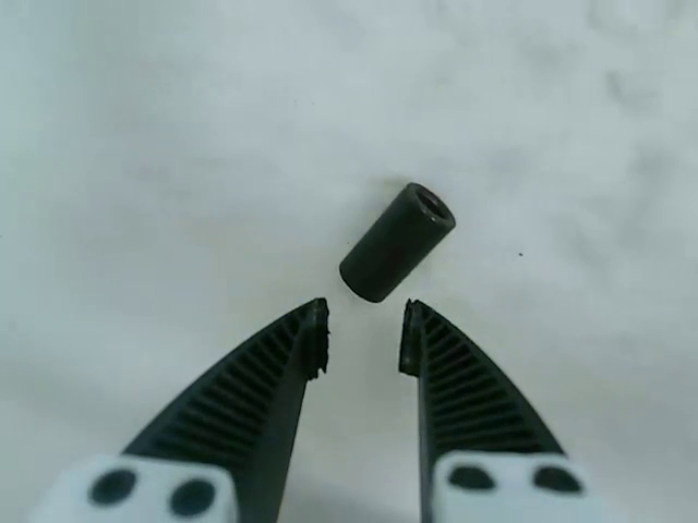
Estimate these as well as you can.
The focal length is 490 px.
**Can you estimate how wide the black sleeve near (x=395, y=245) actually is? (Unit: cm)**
1.9cm

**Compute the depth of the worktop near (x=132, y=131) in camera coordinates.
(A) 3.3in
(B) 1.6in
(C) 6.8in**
(C) 6.8in

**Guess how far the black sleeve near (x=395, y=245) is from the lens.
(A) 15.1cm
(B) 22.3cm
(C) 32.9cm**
(A) 15.1cm

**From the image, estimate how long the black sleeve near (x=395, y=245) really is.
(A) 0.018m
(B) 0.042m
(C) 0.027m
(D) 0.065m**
(B) 0.042m

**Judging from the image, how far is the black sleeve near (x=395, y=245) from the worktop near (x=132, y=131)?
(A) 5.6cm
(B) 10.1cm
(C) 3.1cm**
(B) 10.1cm

